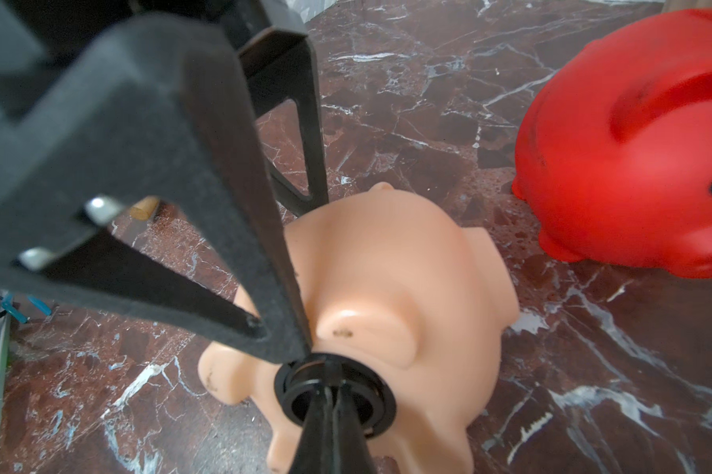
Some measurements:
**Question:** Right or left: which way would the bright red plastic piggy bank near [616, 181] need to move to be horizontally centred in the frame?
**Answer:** Left

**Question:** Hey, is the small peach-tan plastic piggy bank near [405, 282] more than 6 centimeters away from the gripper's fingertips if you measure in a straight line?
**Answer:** No

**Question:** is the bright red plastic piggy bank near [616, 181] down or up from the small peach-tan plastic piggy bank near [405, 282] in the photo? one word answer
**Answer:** Up

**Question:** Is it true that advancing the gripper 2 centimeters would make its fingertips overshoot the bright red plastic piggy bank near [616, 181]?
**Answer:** No

